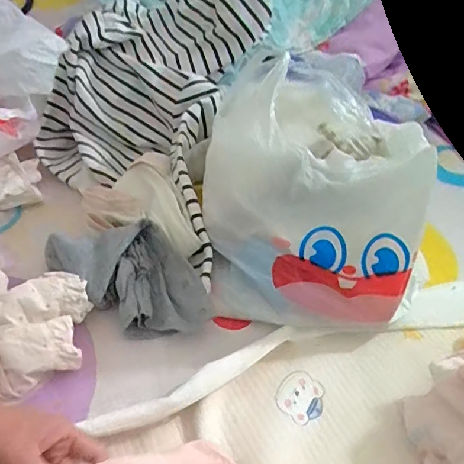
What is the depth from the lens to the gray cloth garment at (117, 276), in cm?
59.3
